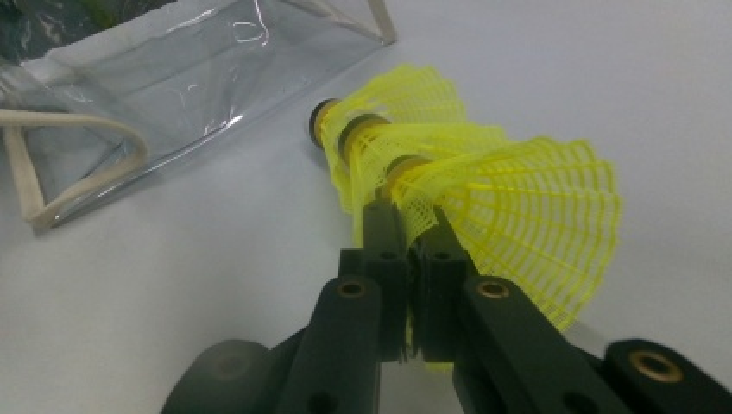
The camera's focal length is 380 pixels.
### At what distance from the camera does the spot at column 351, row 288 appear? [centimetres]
7.3 cm.

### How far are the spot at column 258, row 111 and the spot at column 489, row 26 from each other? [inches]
6.6 in.

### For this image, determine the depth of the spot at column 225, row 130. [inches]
9.1 in.

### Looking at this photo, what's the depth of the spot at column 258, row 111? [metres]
0.239 m.

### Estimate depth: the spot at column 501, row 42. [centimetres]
24.4 cm.

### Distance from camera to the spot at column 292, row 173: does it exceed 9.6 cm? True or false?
True.

